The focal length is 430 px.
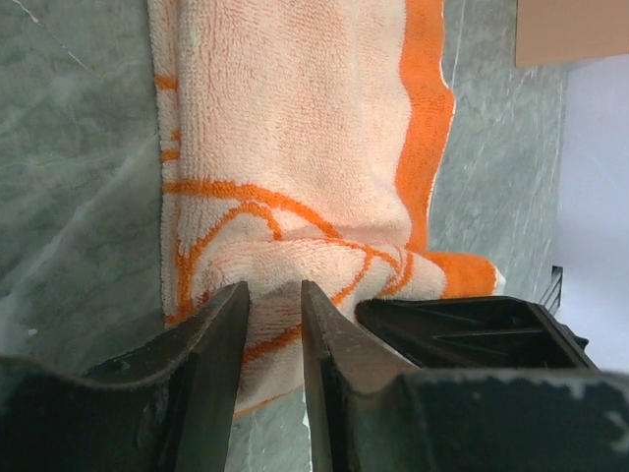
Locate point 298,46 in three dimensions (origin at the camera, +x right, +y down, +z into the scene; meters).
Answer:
(-0.006, -0.067, 0.149)

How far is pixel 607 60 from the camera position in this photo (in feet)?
2.045

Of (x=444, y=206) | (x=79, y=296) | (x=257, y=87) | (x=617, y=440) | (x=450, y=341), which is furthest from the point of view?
(x=444, y=206)

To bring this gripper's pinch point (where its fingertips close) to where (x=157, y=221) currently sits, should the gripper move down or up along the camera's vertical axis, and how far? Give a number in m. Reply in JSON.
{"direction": "up", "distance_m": 0.023}

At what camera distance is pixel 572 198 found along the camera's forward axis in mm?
697

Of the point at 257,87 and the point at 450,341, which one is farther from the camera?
the point at 450,341

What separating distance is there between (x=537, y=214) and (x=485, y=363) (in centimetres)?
45.2

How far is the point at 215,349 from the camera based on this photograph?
9.5cm

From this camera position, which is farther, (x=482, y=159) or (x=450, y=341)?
(x=482, y=159)

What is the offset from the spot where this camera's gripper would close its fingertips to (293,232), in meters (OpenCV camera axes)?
(0.008, -0.020, 0.010)

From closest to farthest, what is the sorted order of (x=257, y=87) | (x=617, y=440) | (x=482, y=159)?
(x=617, y=440) → (x=257, y=87) → (x=482, y=159)

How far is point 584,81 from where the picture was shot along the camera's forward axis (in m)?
0.645

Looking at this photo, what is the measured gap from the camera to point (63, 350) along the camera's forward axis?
4.60 inches

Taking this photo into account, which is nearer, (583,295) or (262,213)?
(262,213)

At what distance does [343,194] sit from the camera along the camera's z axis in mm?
178

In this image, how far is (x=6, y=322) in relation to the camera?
0.105 m

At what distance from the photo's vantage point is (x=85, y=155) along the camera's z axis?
11.6 centimetres

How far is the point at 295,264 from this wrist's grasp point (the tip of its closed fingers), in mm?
13

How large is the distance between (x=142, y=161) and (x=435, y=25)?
167 millimetres

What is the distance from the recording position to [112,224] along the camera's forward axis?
0.124 metres

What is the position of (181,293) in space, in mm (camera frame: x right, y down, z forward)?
(-44, 19, 138)

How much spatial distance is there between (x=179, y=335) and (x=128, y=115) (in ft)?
0.236

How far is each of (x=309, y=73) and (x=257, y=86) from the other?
0.024 m

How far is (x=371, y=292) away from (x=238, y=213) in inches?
2.84

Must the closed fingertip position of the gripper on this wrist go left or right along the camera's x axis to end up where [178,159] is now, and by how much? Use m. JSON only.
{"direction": "left", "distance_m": 0.028}

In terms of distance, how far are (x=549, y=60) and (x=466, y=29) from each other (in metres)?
0.135

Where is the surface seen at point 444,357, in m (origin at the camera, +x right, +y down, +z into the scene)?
(0.050, 0.047, 0.167)
